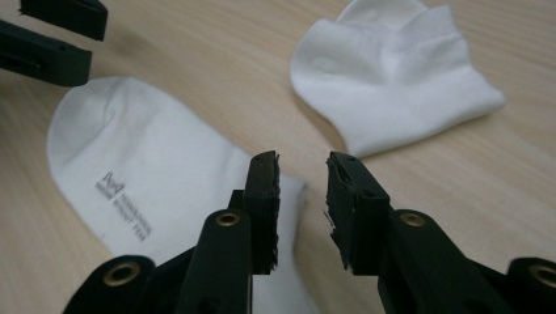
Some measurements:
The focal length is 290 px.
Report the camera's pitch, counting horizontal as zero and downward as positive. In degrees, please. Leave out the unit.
62
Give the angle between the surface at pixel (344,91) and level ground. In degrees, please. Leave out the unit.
2
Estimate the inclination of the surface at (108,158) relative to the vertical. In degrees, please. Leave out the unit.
83
